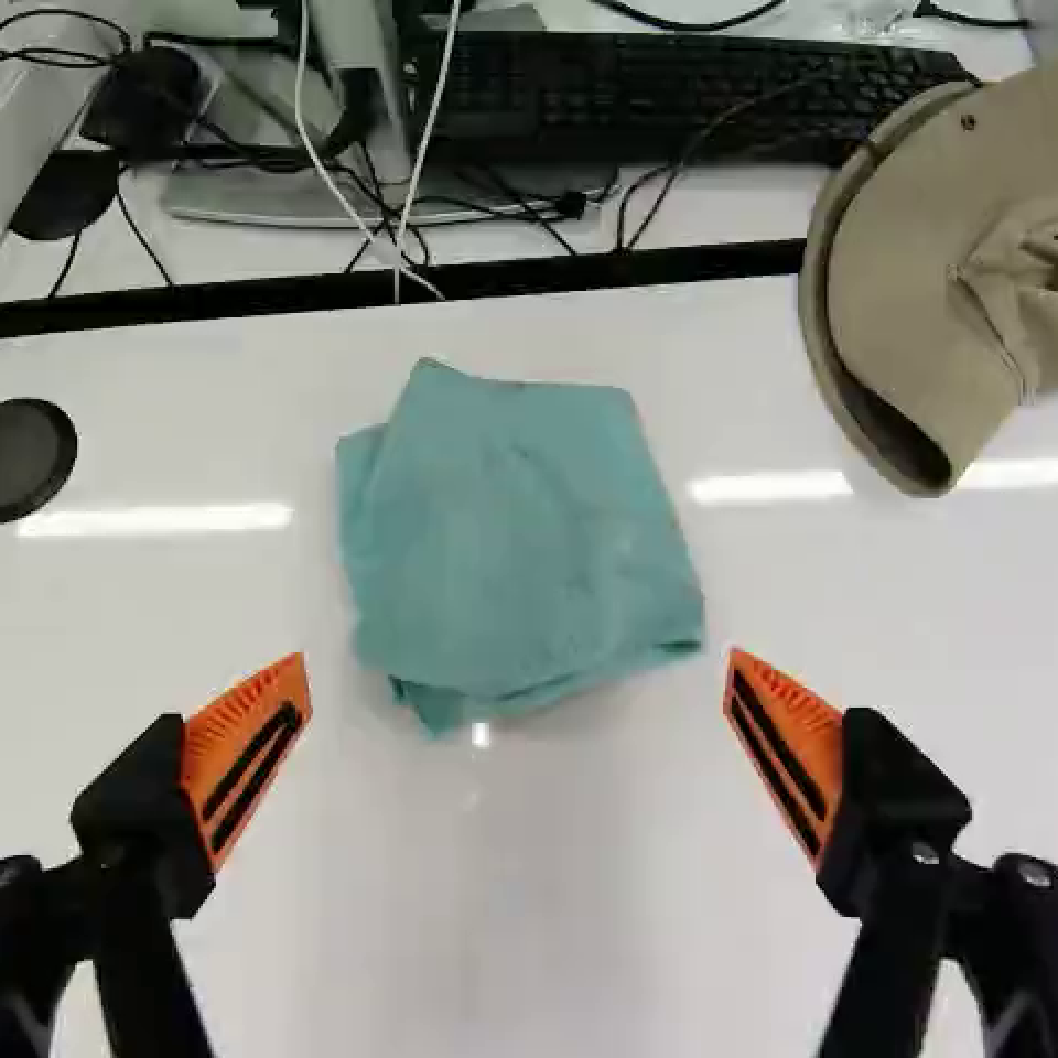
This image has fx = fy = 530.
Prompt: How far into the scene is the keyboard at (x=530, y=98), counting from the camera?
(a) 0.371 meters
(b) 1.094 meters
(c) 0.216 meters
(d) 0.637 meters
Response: (a) 0.371 meters

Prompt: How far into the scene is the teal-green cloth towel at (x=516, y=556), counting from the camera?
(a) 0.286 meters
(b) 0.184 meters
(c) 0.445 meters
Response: (a) 0.286 meters

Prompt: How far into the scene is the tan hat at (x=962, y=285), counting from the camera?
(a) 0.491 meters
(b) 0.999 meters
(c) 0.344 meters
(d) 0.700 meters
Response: (c) 0.344 meters

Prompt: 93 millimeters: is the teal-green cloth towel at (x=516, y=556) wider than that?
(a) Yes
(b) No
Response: (a) Yes

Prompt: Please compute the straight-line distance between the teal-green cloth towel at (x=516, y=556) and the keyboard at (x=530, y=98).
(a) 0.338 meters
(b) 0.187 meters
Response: (a) 0.338 meters

